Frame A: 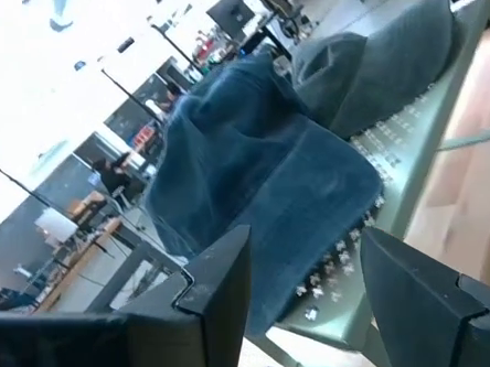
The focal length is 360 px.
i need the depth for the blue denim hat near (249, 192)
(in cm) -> 24.8 centimeters
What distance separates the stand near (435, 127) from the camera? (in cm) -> 22.1 centimeters
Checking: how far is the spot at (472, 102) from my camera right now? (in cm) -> 45.9 centimeters
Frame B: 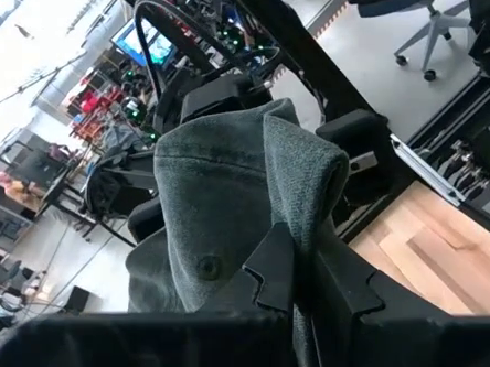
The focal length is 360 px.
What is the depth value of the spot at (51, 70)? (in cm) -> 336.0 centimeters
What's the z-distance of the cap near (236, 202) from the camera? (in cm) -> 13.0 centimeters
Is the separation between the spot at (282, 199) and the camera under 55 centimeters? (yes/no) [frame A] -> yes
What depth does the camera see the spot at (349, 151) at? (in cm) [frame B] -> 22.8 centimeters
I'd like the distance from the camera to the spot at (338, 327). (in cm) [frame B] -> 7.0 centimeters
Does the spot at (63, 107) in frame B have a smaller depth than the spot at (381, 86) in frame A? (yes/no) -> no
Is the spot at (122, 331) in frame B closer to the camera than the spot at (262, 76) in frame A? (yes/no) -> yes
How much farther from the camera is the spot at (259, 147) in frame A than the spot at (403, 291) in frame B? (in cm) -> 19.0 centimeters
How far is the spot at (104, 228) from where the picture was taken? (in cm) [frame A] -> 286.9 centimeters
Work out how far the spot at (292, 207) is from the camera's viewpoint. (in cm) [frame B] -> 10.1 centimeters
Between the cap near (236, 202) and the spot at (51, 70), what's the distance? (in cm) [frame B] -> 381.2 centimeters
